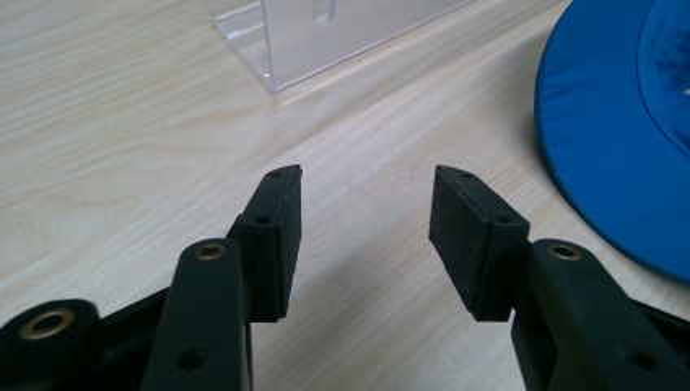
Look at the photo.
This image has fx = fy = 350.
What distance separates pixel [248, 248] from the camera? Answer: It's roughly 7.5 centimeters from the lens.
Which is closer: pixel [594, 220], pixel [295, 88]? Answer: pixel [594, 220]
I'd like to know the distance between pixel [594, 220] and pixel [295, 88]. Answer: The distance is about 15.2 centimeters.
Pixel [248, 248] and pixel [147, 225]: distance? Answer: The distance is about 8.9 centimeters.
